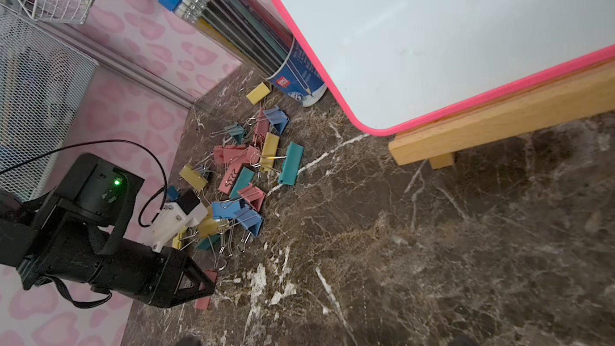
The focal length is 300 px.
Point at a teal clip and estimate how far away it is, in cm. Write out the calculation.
Location: (294, 149)
Opposite edges: (286, 184), (296, 144)
Size in the image = √((296 − 286)² + (184 − 144)²) = 41 px
Actual size ≈ 5.2 cm
Depth = focal length × actual size ÷ size in the image = 300 × 5.2 ÷ 41 = 38.0 cm
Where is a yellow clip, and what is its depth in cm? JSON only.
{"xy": [190, 175], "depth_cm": 56.7}
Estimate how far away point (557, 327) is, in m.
0.17
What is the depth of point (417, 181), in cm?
26.6
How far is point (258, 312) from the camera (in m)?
0.36
